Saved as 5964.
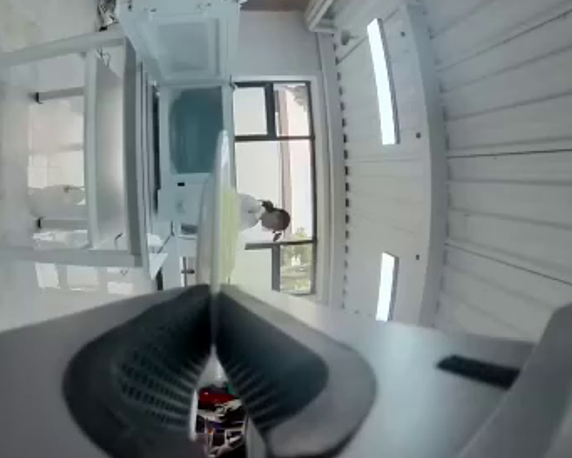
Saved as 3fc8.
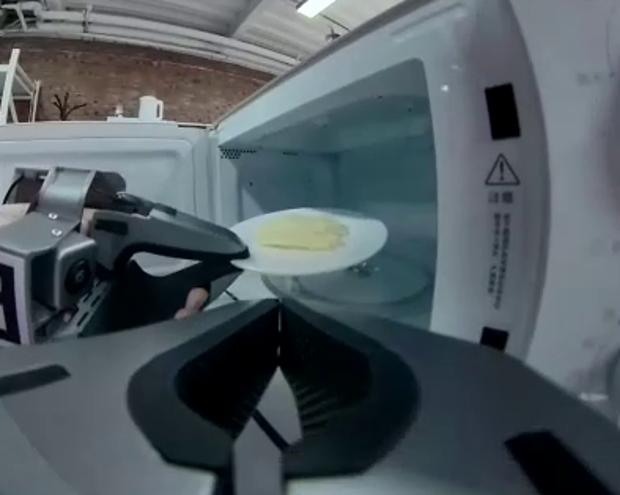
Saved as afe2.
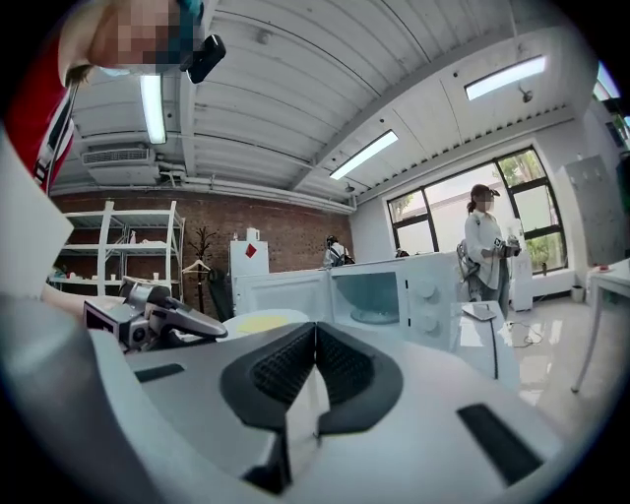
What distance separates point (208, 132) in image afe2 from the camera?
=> About 1.32 metres.
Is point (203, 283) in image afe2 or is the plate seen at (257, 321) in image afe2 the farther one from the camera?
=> Point (203, 283) in image afe2.
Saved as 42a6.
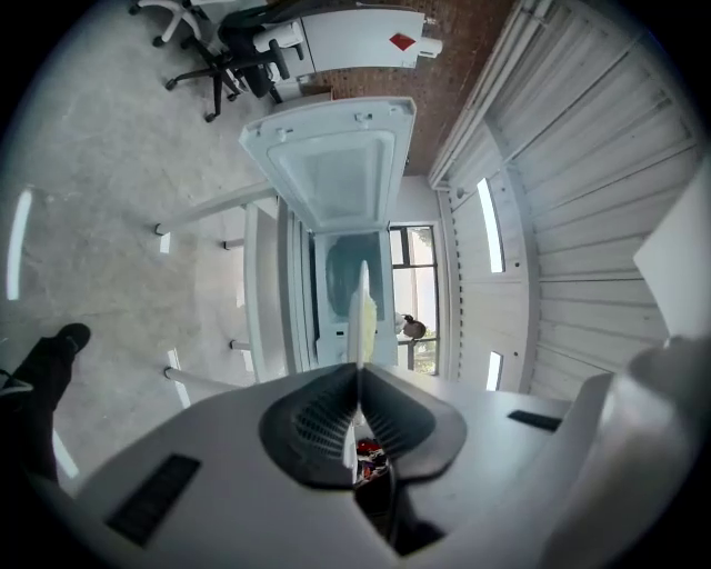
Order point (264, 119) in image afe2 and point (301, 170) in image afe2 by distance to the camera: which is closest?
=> Point (264, 119) in image afe2.
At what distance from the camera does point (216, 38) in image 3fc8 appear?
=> About 1.50 metres.
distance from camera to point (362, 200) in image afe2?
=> About 3.37 metres.
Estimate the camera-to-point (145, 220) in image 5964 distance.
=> About 0.57 metres.
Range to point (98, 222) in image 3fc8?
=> About 0.10 metres.
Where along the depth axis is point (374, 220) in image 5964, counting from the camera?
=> About 3.05 metres.
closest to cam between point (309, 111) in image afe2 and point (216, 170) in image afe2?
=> Point (309, 111) in image afe2.
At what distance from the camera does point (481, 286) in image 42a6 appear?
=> About 2.25 metres.
